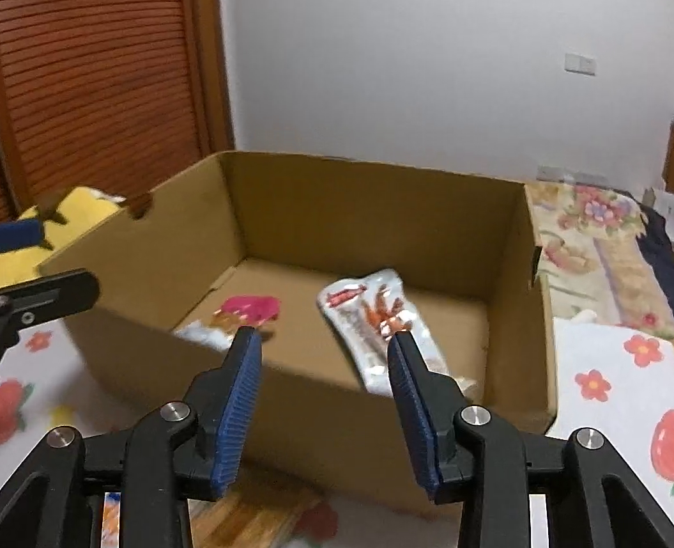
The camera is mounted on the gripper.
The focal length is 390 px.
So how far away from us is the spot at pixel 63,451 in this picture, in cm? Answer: It's 5.8 cm away.
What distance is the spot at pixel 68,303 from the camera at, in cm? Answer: Roughly 13.6 cm from the viewpoint.
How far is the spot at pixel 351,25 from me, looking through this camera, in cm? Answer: The depth is 172.0 cm.
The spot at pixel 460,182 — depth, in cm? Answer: 31.5 cm or so.
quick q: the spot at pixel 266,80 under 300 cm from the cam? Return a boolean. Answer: true
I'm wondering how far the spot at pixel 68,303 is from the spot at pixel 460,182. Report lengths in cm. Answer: ~29.5 cm
